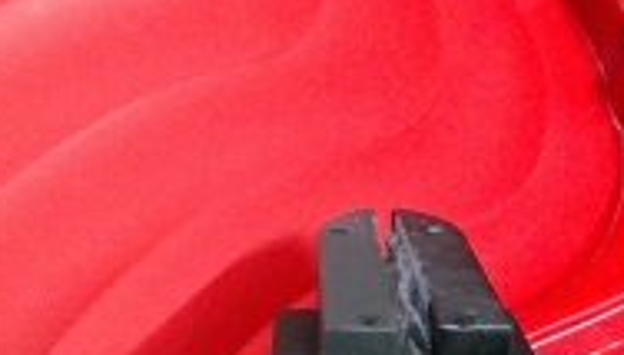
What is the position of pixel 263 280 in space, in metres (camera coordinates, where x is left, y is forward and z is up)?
(0.007, 0.108, -0.016)

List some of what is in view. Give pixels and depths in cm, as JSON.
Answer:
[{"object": "red lid", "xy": [21, 197], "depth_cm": 10.2}]

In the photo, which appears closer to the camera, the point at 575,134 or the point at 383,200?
the point at 383,200

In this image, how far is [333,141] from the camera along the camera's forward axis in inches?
5.28

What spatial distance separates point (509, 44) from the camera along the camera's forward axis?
168 millimetres

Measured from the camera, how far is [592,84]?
17.8cm

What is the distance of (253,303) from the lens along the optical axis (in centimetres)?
10.2

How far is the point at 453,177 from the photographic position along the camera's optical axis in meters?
0.144

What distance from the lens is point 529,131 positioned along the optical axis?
0.526 ft

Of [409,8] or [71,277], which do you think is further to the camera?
[409,8]

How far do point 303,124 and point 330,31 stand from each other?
0.022 m

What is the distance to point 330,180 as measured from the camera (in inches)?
5.11

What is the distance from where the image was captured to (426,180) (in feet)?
0.462

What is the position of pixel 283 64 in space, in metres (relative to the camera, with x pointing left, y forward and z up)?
(0.005, 0.135, 0.020)

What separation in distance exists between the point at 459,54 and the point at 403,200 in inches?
1.61

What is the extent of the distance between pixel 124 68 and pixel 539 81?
9.6 cm

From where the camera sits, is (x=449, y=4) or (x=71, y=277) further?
(x=449, y=4)
